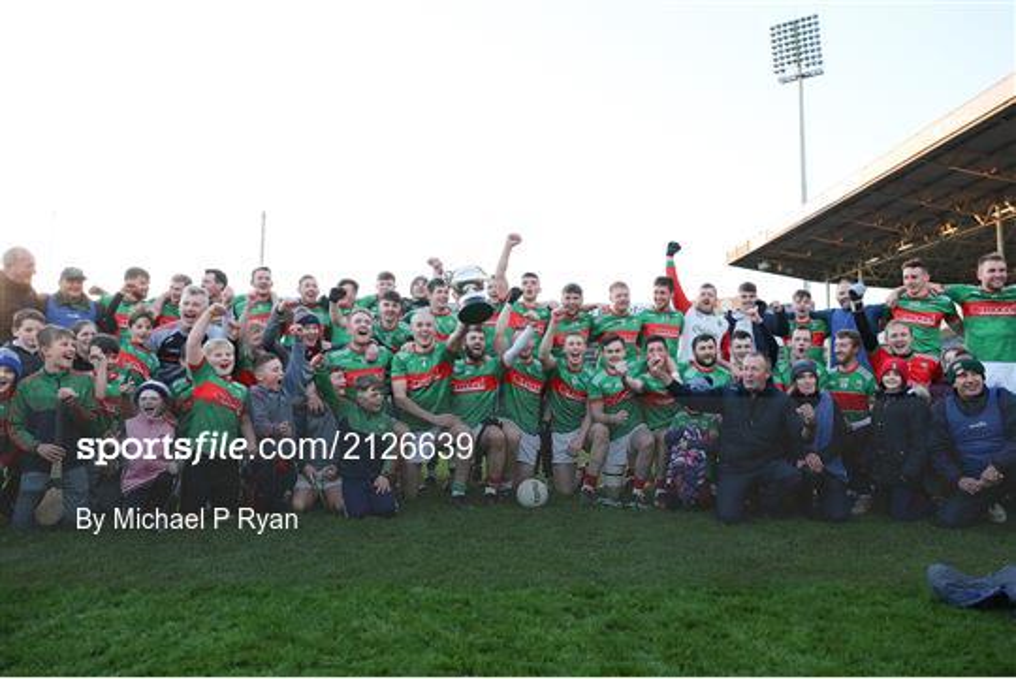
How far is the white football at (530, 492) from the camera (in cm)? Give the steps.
Edges: (515, 494), (549, 494)
Actual size ≈ 27.5 cm
Apparent size = 549 − 515 = 34 px
Focal length ≈ 820 px
Depth = focal length × actual size ÷ apparent size = 820 × 27.5 ÷ 34 = 663.2 cm
